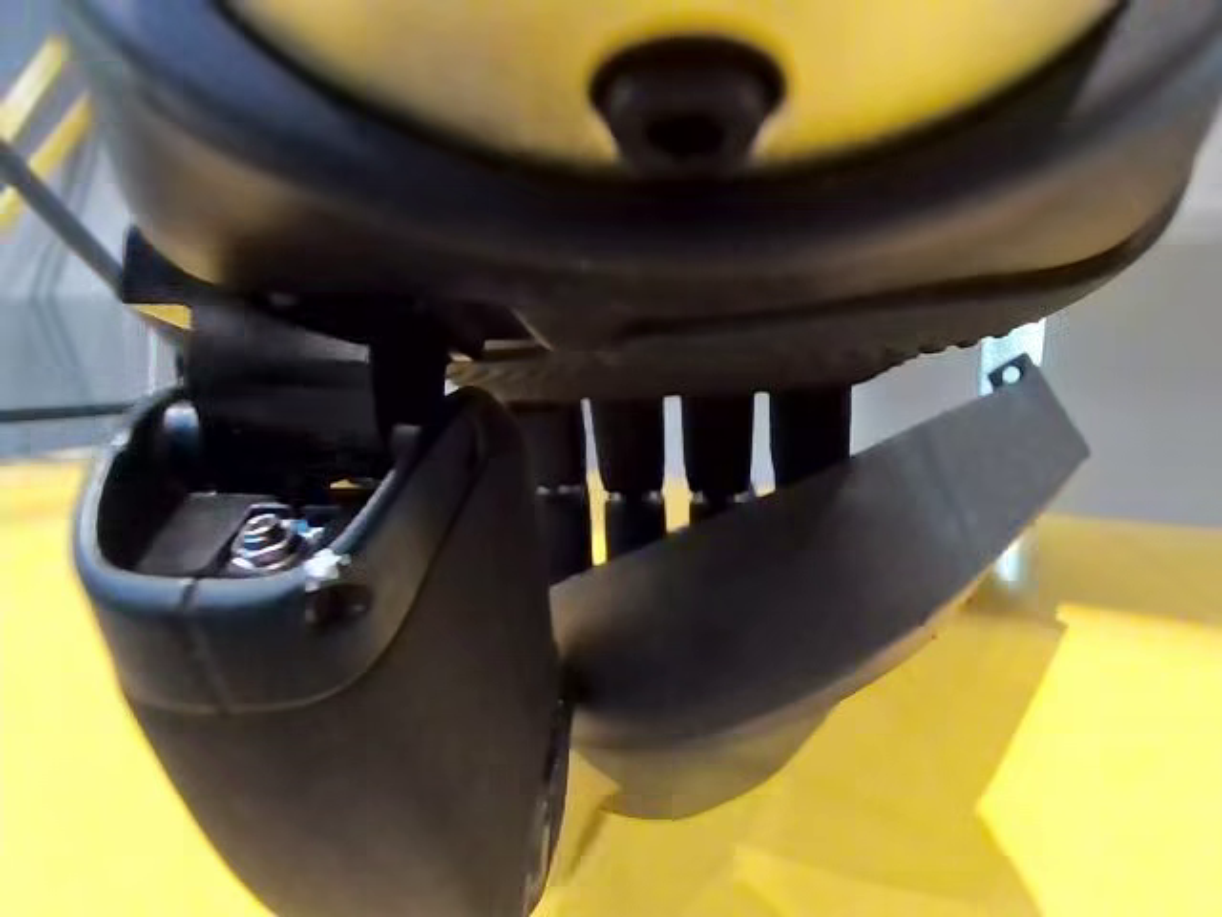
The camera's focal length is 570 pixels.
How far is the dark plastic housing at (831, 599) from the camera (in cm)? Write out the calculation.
Real span ≈ 3.4 cm
Opposite edges: (779, 487), (870, 681)
Apparent span = √((870 − 779)² + (681 − 487)²) = 214 px
Depth = focal length × real span ÷ apparent span = 570 × 3.4 ÷ 214 = 9.1 cm
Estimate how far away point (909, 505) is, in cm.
11.5
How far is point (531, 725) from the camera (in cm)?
7.1
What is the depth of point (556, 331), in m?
0.061
